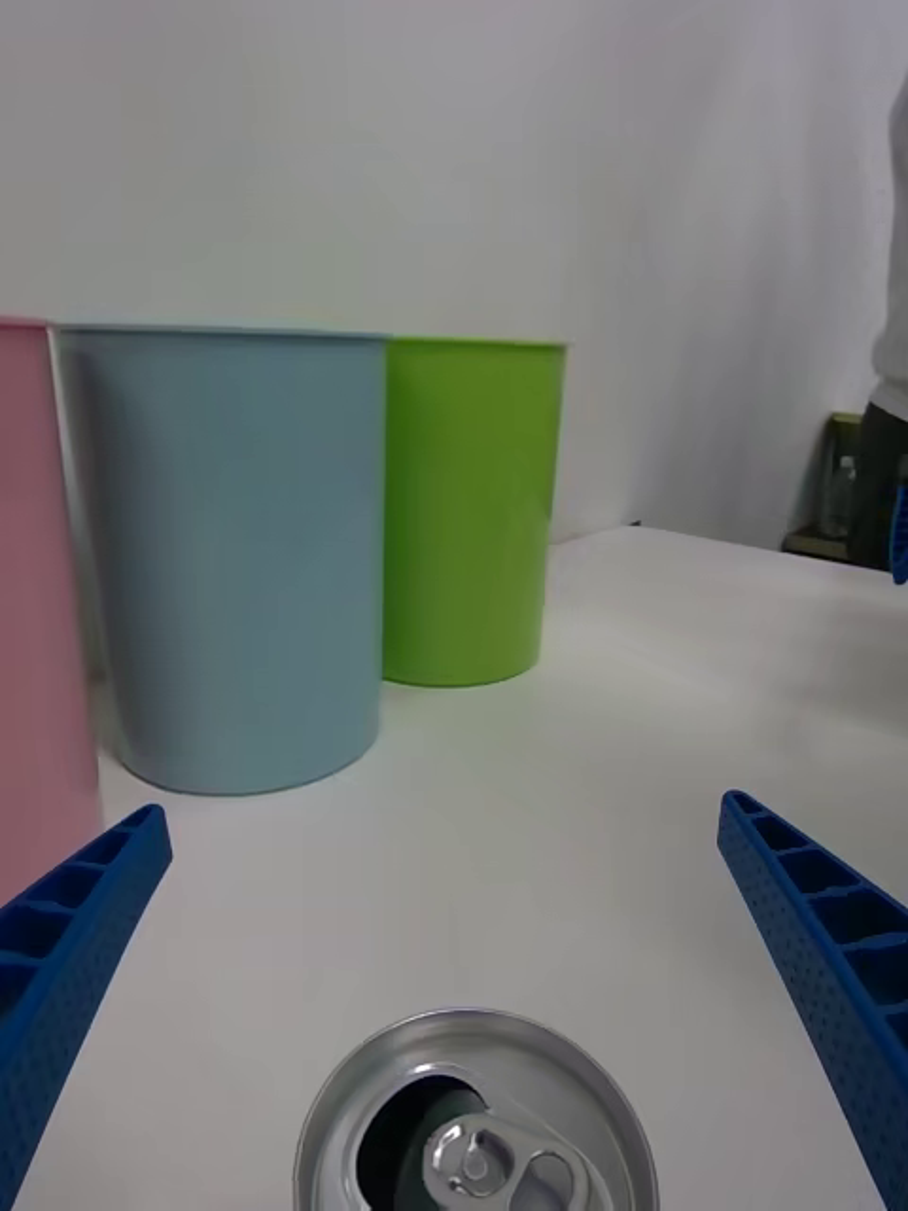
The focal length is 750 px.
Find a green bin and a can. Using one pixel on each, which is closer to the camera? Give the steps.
Green bin: pixel (471, 451), depth ≈ 44.7 cm
Can: pixel (439, 1107), depth ≈ 11.8 cm
Compare the depths: 11.8 < 44.7
Closer to the camera: can
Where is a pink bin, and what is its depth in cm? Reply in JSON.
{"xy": [48, 771], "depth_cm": 28.2}
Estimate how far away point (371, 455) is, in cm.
36.6
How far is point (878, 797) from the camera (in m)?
0.380
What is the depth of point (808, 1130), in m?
0.215
